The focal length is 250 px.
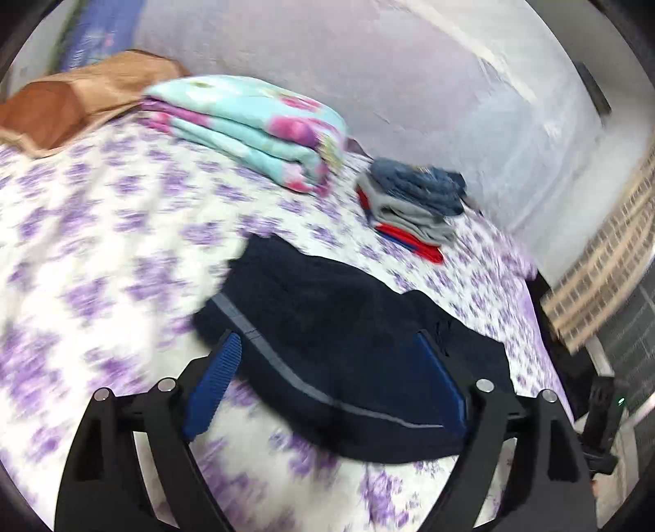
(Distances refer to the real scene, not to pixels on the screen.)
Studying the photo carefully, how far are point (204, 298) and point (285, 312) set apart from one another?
8.3 cm

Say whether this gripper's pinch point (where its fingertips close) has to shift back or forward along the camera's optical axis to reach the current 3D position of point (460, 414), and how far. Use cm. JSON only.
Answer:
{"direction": "back", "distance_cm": 7.1}

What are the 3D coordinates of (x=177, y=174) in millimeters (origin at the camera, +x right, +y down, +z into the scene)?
(-207, -132, 294)

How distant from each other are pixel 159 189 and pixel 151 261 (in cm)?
11.9

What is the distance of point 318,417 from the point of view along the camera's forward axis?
16.1 cm

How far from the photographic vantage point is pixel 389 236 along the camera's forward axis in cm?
54.0

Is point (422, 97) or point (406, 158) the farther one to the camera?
point (406, 158)

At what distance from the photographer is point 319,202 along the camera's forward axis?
0.45m

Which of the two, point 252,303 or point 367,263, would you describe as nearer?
point 252,303

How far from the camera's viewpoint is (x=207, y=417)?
2.68 inches

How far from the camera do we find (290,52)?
0.56 m

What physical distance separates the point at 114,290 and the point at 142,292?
1.06 inches

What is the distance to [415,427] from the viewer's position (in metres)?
0.20

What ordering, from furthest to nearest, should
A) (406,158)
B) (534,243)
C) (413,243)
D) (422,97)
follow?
1. (534,243)
2. (406,158)
3. (422,97)
4. (413,243)

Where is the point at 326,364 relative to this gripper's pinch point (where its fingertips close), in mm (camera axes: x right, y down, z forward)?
(2, 43, 65)

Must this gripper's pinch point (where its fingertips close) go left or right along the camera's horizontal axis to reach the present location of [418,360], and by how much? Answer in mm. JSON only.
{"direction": "right", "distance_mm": 40}

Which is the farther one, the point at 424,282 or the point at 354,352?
the point at 424,282

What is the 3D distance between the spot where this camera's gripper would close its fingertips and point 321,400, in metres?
0.07

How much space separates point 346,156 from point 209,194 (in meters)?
0.58

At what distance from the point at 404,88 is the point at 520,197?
0.65 meters

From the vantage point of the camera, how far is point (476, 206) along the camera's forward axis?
834 mm

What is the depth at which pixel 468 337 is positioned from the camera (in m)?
0.37

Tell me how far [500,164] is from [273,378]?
3.274 ft

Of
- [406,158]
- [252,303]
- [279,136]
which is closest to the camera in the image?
[252,303]

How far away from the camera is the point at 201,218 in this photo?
0.27 meters

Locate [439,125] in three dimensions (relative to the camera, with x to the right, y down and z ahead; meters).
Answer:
(0.387, -0.487, 0.694)

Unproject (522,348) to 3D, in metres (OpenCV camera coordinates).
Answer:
(0.584, 0.237, 0.552)
